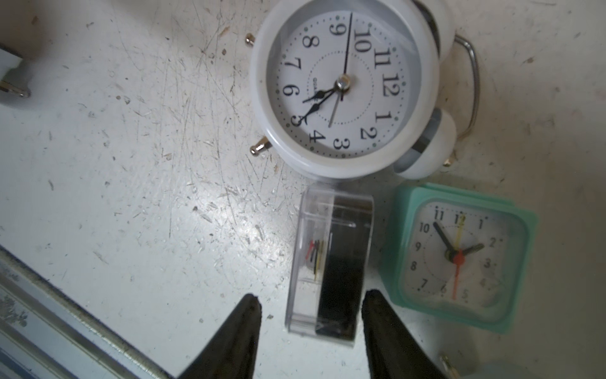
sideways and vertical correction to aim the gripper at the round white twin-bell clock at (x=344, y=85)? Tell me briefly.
Shift it 15 mm to the right and 83 mm up.

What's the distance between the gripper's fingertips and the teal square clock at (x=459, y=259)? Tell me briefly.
Looks like 81 mm.

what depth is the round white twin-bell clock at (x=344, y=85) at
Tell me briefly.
95 mm or so.

